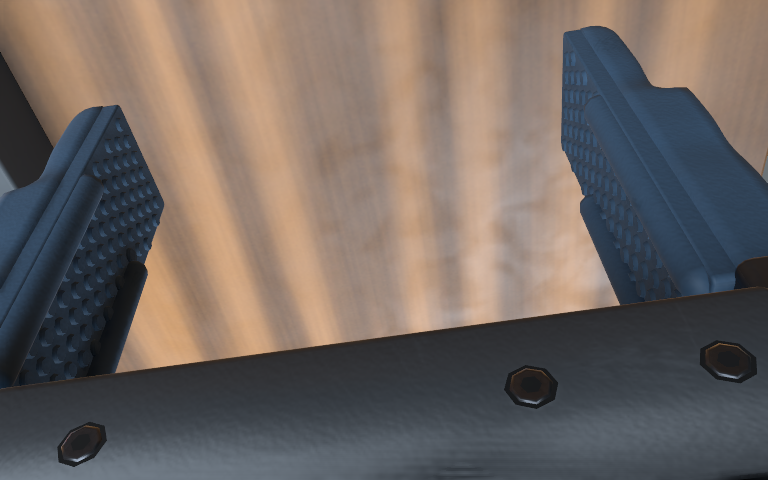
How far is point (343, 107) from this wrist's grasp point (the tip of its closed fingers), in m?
0.151

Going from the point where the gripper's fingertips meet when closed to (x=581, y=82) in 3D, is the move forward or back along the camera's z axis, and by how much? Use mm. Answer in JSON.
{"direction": "back", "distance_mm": 24}

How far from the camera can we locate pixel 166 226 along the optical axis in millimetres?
337

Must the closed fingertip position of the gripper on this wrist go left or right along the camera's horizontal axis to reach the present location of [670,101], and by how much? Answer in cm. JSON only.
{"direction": "right", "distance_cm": 5.5}

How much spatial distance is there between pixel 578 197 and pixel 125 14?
22.3cm

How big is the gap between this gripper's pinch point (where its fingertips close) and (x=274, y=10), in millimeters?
140

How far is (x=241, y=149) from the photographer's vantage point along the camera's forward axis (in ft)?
1.017

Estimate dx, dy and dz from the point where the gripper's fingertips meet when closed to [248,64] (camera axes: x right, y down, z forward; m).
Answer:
(-0.049, -0.048, 0.132)

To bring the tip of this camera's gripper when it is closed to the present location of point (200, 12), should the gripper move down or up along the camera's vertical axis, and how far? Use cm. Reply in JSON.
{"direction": "up", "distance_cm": 6.5}

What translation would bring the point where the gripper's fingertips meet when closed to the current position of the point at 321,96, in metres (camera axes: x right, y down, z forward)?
(-0.019, -0.037, 0.143)

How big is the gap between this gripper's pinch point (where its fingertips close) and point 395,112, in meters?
0.154

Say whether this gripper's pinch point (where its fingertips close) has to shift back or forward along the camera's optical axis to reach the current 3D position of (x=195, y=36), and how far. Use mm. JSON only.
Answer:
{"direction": "forward", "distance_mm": 123}

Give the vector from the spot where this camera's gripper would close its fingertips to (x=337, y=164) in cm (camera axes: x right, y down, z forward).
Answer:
(-1.4, -1.0, 16.6)

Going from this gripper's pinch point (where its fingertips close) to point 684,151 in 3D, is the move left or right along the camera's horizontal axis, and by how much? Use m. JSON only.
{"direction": "right", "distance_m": 0.053}

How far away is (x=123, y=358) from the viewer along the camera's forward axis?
399mm

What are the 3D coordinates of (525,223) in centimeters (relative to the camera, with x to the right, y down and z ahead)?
(7.3, -0.8, 34.6)

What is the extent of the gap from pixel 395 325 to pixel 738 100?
21.0 cm

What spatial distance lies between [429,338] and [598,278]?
326 mm

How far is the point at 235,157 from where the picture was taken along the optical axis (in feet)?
1.026

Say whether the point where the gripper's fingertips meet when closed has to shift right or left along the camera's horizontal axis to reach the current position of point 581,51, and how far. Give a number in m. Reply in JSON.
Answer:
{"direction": "right", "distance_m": 0.046}
